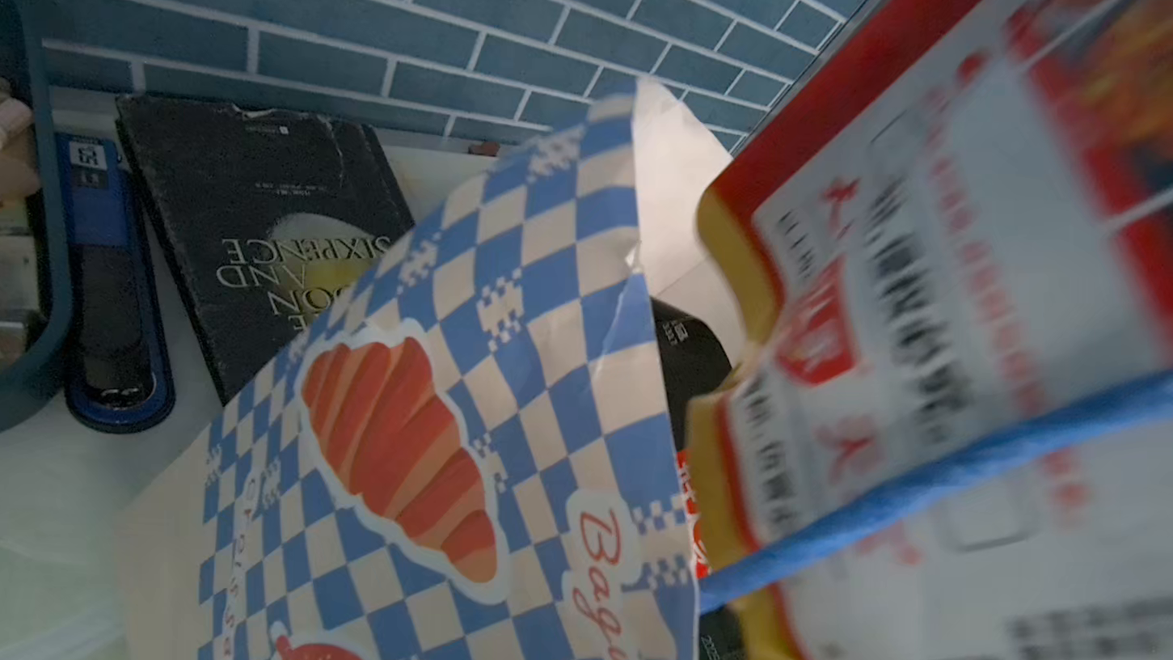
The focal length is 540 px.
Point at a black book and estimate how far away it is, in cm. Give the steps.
Pixel: (274, 204)
Opposite edges: (166, 253), (388, 165)
Size in pixels = sqrt((388 - 166)^2 + (253 - 165)^2) = 239 px
Actual size ≈ 15.5 cm
Distance = focal length * actual size / size in pixels = 540 * 15.5 / 239 = 35.0 cm
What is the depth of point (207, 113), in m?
0.35
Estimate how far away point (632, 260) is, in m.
0.09
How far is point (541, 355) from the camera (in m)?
0.10
